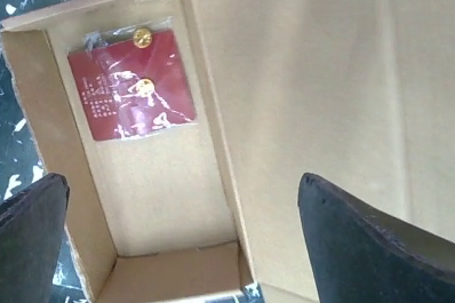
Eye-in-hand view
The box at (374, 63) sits 8.7 cm from the gripper's fingertips.
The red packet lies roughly 14.3 cm from the fingertips.
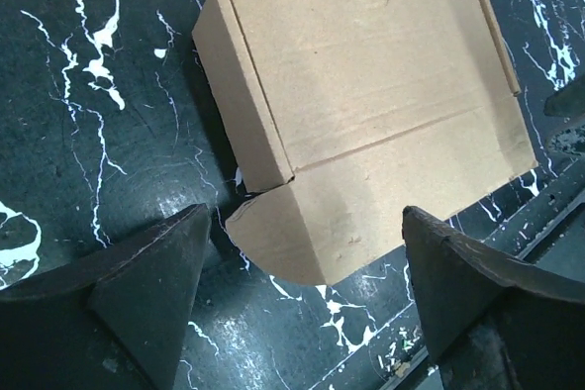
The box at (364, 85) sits 7.9 cm from the gripper's fingertips.
